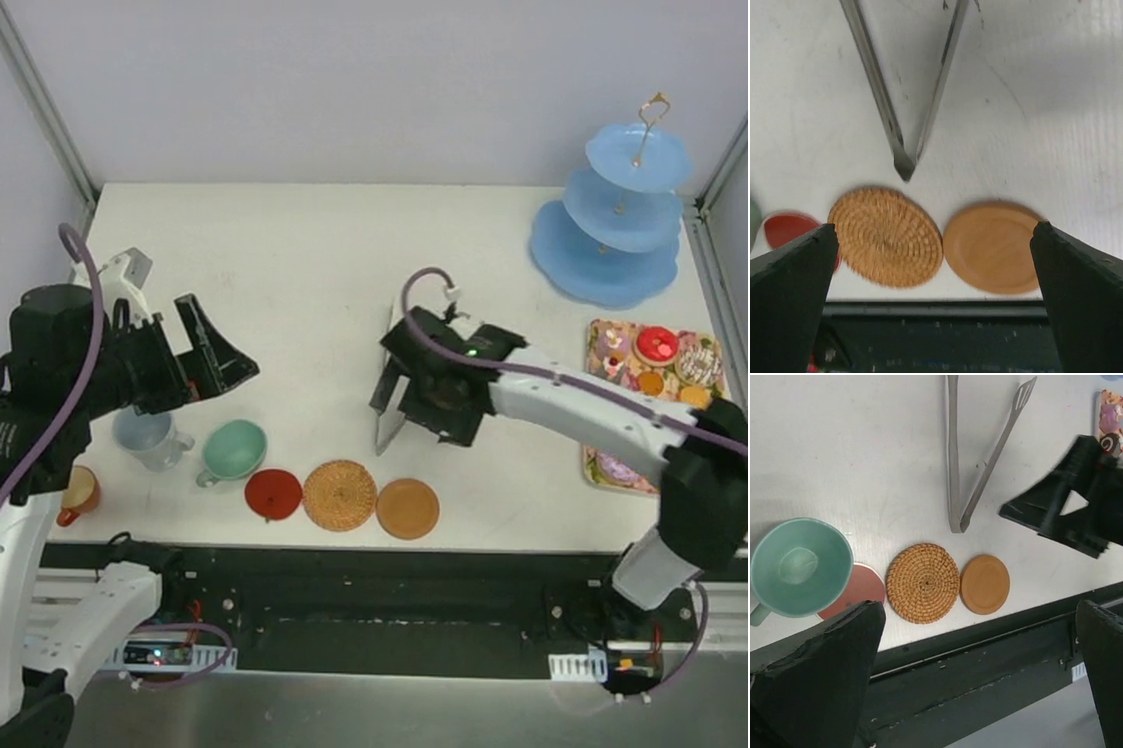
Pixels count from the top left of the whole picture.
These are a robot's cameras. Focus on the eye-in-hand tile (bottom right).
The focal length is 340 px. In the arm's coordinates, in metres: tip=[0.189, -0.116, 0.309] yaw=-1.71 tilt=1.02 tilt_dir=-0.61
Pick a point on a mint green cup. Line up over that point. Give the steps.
Mint green cup: pixel (800, 566)
Going straight down, the gripper lands at: (840, 580)
Offset right in the picture: about -0.031 m
Offset up in the picture: about 0.014 m
Picture right, in the arm's axes = (cos(yaw), sin(yaw)) = (cos(-1.71), sin(-1.71)) = (-0.139, -0.990)
Picture up, in the arm's axes = (-sin(yaw), cos(yaw)) = (0.990, -0.139)
Move = offset right * picture right + offset up * picture up = -0.031 * (-0.139, -0.990) + 0.014 * (0.990, -0.139) = (0.018, 0.029) m
New position = tip + move = (0.189, -0.116) + (0.018, 0.029) = (0.207, -0.087) m
Distance to move = sqrt(0.018^2 + 0.029^2) = 0.034 m
Already lined up (within 0.02 m)? 0.034 >= 0.02, so no
